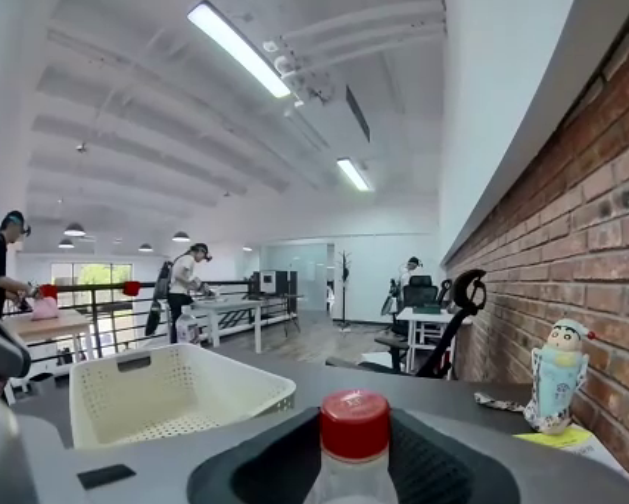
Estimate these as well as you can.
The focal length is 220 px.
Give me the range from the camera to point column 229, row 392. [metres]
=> 0.35m.
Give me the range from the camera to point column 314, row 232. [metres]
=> 5.61m.
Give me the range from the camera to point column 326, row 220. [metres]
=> 5.52m.
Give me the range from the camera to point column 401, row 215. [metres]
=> 4.73m.
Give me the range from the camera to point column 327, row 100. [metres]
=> 2.13m.
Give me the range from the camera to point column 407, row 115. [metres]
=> 2.60m.
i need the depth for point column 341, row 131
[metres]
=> 2.60m.
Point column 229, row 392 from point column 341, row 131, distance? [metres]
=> 2.85m.
